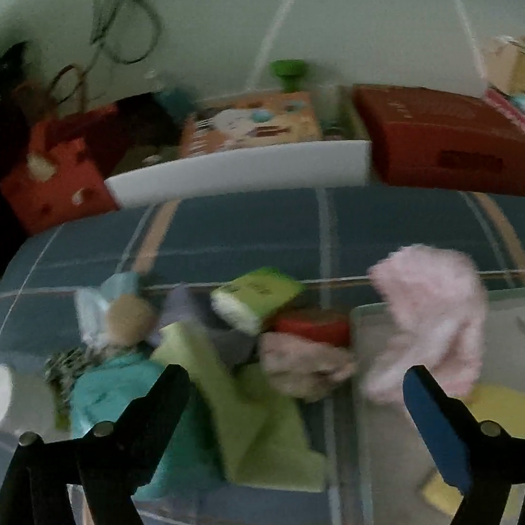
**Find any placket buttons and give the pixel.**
Not in view

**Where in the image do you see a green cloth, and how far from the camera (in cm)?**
[248, 420], 18 centimetres

